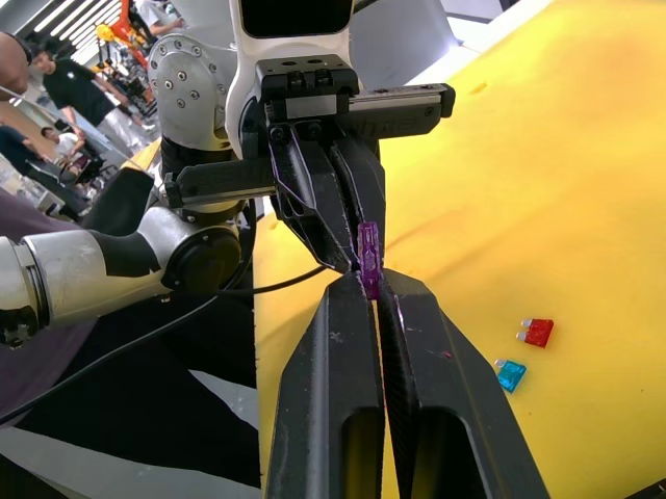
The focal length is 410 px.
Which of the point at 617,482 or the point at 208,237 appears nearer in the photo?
the point at 617,482

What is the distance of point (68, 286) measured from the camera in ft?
0.891

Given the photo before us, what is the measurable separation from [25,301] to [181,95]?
0.168 metres

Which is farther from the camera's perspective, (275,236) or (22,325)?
(275,236)

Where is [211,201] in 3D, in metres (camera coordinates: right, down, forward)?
(-0.050, -0.019, 0.165)

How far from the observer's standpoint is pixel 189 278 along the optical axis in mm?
320

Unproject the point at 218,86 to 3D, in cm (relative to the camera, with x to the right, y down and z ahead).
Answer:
(-6.7, -9.3, 23.2)

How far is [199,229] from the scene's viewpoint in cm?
31.3

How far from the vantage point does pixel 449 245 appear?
1.152 feet

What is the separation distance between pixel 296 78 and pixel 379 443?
0.130 m

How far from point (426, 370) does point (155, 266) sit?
0.957 ft

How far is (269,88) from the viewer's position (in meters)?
0.146

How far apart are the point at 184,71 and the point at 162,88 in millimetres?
20

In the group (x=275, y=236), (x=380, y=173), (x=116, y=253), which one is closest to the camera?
(x=380, y=173)

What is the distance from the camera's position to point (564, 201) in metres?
0.316

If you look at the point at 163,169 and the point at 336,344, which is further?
the point at 163,169

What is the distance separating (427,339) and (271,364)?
337mm

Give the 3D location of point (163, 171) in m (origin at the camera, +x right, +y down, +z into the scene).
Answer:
(-0.123, -0.056, 0.291)

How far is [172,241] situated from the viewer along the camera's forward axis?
1.014 ft

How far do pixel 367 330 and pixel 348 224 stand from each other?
0.048 meters

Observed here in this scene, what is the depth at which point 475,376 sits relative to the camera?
0.064m

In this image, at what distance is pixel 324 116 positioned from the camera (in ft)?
0.513

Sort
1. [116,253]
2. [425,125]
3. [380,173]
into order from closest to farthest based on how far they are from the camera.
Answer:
[380,173]
[425,125]
[116,253]
